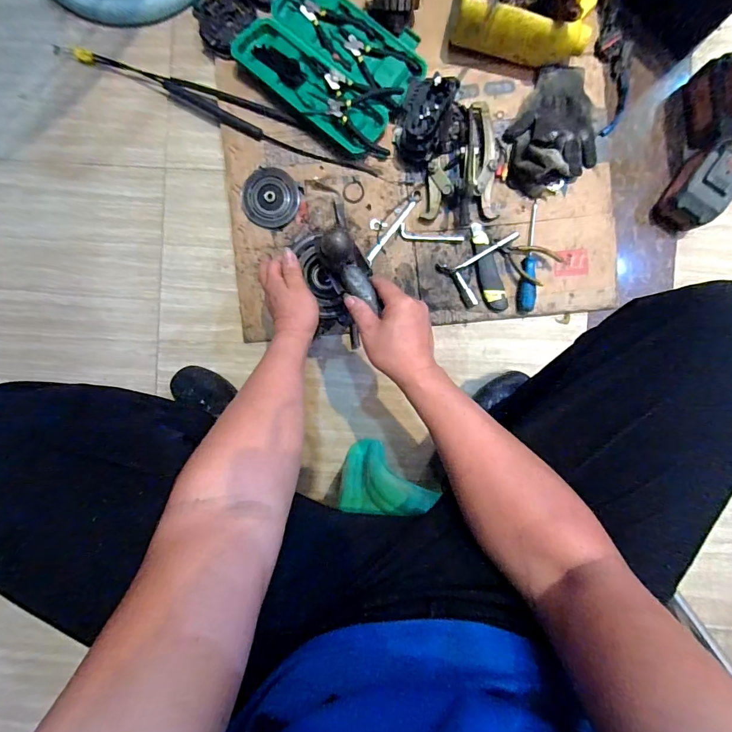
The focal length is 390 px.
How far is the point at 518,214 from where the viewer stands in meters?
0.703

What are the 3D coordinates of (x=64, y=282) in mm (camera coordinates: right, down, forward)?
(-608, -168, 777)

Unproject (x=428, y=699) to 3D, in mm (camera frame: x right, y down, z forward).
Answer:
(40, 216, 250)

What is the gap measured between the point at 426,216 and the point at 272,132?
0.324 metres

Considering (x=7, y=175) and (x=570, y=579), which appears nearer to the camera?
(x=570, y=579)

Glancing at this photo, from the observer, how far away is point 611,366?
14.19 inches

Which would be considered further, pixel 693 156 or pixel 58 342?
pixel 58 342

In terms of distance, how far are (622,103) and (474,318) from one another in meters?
0.467

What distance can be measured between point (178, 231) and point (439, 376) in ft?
2.003

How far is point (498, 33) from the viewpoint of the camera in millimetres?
630

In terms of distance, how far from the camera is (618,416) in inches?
13.82

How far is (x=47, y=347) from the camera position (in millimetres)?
752

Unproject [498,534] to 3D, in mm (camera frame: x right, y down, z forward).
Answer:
(113, 144, 330)

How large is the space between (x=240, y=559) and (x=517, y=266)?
0.637 meters

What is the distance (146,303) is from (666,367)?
809 mm

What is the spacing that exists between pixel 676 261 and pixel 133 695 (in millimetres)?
933

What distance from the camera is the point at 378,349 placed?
406mm

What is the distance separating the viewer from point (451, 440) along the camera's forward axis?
1.199 ft

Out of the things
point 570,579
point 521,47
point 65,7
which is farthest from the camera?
point 65,7

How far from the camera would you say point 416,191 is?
708 mm

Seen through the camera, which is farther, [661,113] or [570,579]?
[661,113]

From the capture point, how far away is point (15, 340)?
729mm

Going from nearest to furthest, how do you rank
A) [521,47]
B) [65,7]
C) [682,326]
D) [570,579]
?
[570,579]
[682,326]
[521,47]
[65,7]
